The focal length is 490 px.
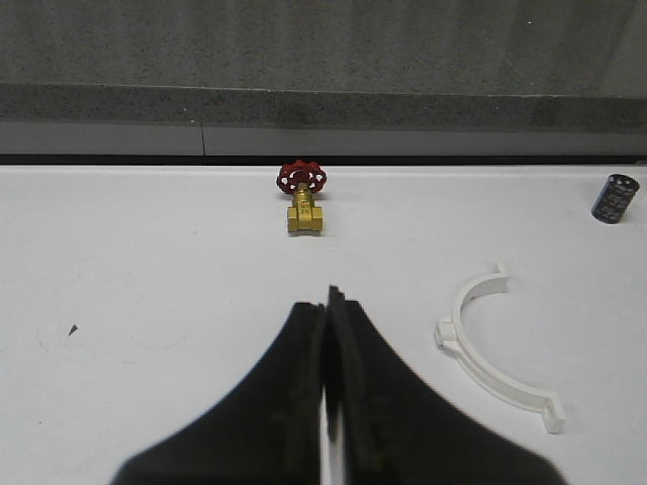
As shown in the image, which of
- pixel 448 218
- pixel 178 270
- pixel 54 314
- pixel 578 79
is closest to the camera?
pixel 54 314

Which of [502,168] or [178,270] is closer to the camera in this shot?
[178,270]

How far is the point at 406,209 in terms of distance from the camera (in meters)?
0.53

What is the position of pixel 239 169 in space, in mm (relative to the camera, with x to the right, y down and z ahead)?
(-99, -59, 573)

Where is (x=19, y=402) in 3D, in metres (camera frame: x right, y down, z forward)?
(-0.207, 0.124, 0.340)

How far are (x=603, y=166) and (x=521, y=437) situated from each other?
0.41 metres

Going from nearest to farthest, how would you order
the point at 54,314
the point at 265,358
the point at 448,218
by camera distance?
the point at 265,358
the point at 54,314
the point at 448,218

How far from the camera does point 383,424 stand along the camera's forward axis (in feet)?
0.23

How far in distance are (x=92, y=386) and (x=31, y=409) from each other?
0.127ft

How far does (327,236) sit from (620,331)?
26.8 centimetres

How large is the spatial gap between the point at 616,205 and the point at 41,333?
0.55 m

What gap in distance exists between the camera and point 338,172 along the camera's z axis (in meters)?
0.58

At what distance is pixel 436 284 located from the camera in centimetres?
45.0

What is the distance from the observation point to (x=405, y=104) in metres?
0.53

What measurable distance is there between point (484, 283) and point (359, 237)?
4.94 inches

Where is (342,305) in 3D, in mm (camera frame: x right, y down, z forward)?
(4, 21, 120)

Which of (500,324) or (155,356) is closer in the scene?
(155,356)

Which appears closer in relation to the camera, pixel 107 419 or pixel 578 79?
pixel 107 419

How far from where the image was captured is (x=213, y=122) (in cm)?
53.4

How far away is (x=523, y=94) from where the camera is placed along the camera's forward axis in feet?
1.77

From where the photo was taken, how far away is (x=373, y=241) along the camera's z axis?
48.9 cm

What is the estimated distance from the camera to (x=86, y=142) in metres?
0.55

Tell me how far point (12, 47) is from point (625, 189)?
0.67 metres
